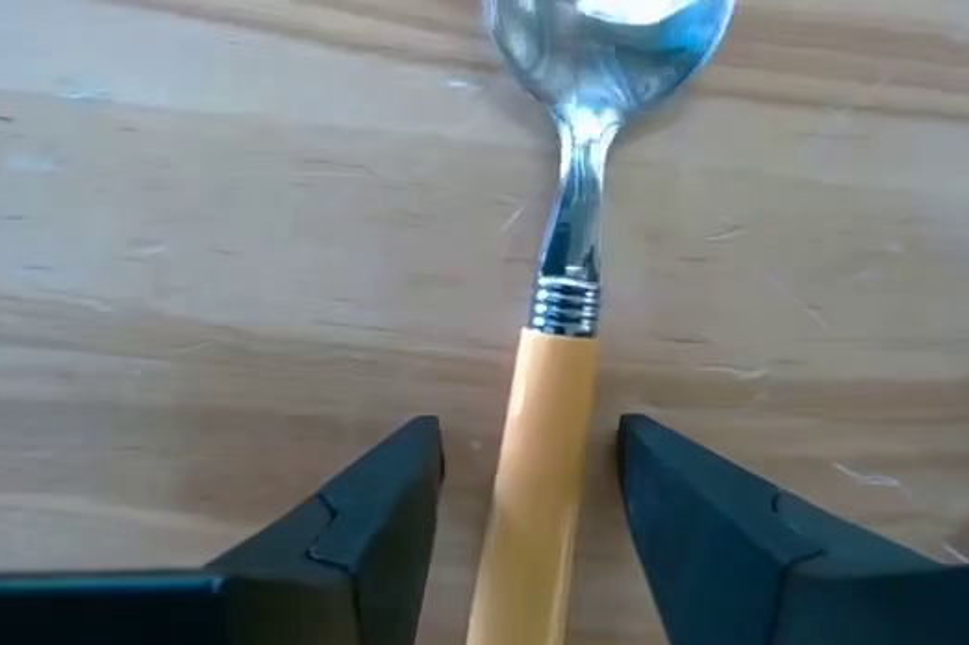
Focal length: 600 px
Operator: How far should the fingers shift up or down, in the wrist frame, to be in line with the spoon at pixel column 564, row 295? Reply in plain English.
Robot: The vertical component of the spoon at pixel column 564, row 295's offset from the gripper axis, in the wrist image, is 2.6 cm up.
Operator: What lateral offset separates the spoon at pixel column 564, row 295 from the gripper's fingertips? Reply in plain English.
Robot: Measured left/right from the fingertips, the spoon at pixel column 564, row 295 sits 0.5 cm right.
